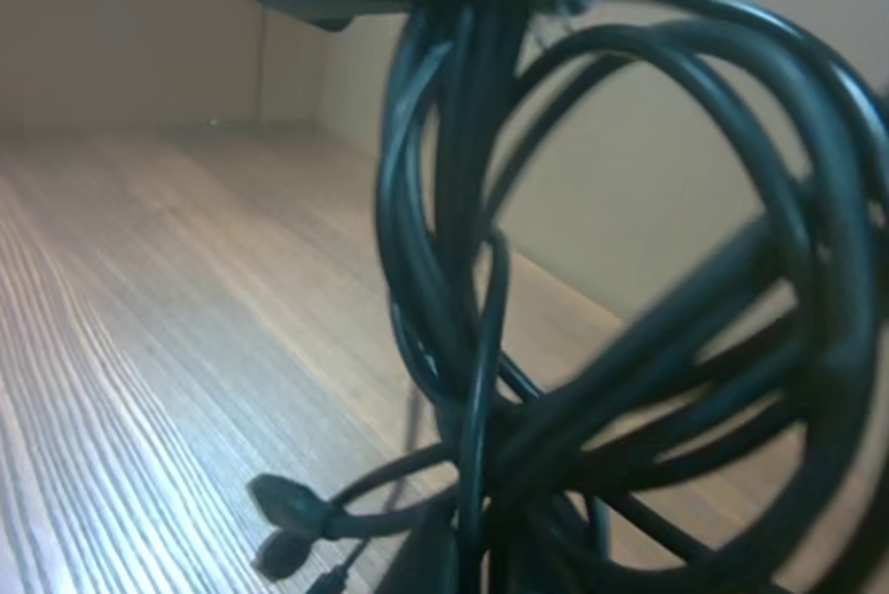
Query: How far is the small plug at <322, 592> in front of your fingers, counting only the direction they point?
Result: 217 millimetres
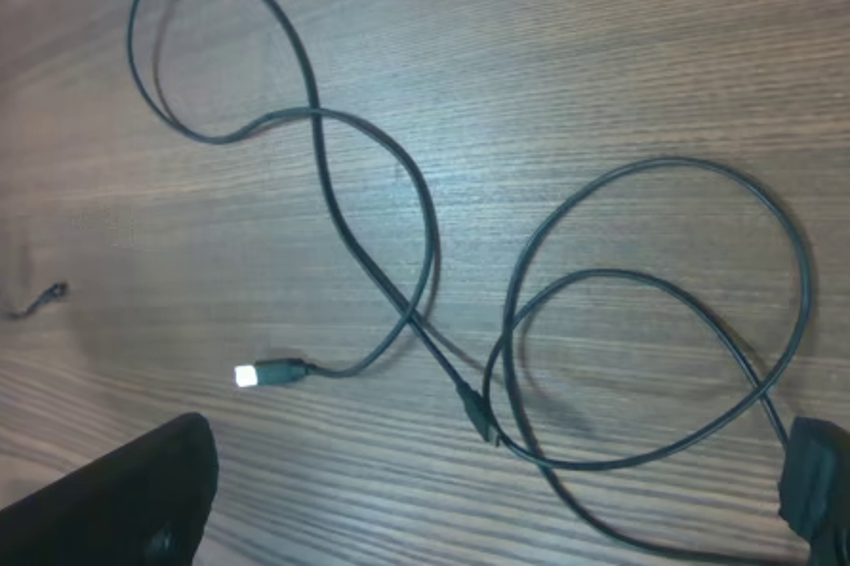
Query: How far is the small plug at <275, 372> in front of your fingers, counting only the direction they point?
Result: 227 millimetres
